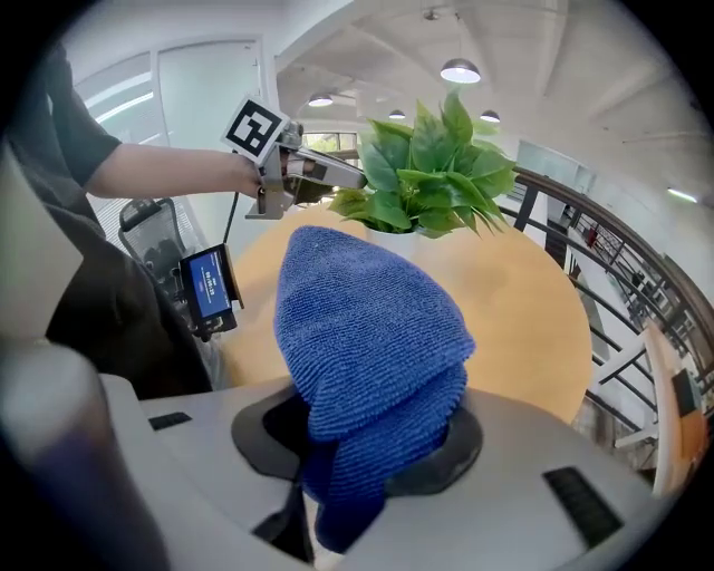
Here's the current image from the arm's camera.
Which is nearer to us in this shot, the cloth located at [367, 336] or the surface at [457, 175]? The cloth located at [367, 336]
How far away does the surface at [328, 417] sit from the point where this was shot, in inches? Roughly 2.3 inches
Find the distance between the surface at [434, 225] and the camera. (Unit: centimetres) Roughly 20.3 centimetres
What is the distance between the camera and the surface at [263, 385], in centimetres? Roughly 7.2 centimetres
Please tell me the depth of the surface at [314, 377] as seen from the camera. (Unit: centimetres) Roughly 6.6 centimetres
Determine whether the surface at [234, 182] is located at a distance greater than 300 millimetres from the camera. No
